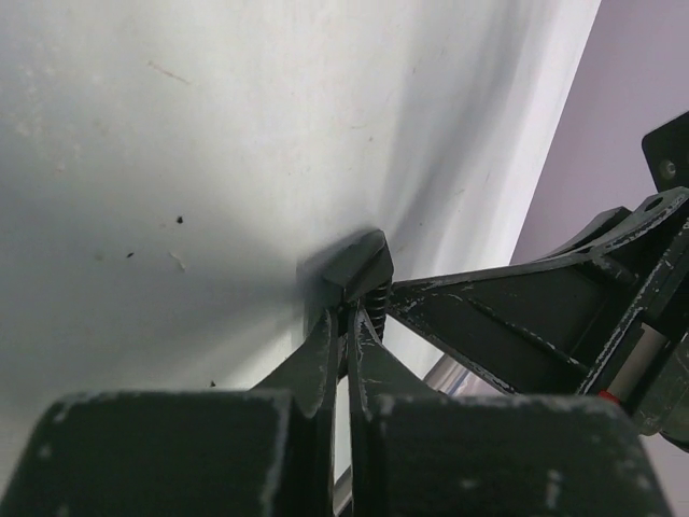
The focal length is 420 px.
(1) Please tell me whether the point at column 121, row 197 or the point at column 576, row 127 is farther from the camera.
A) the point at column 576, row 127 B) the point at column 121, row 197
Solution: A
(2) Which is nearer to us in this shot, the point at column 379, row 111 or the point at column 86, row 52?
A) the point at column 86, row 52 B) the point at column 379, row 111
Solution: A
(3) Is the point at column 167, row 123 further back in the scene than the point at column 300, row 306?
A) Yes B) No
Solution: B
